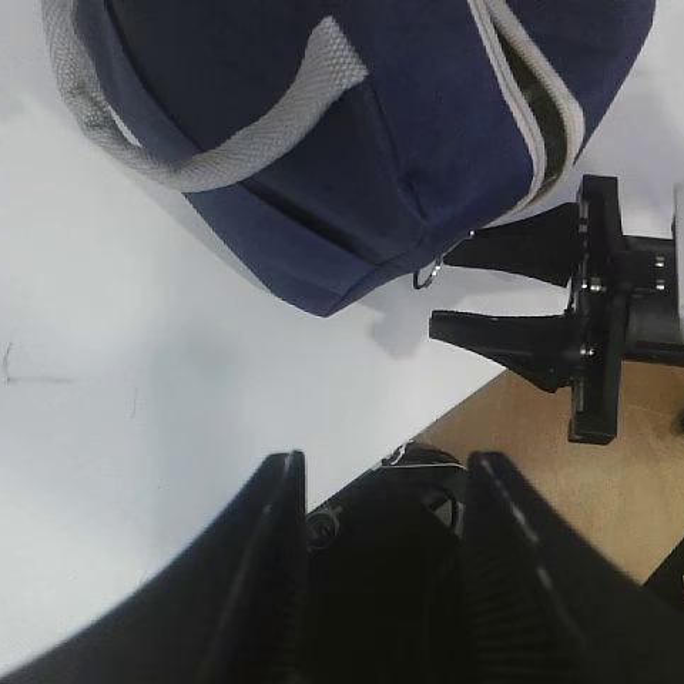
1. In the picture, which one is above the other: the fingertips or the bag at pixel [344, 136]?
In the picture, the bag at pixel [344, 136] is above the fingertips.
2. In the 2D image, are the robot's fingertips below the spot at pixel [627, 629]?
No.
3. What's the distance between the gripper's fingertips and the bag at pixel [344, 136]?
15.6 centimeters away.
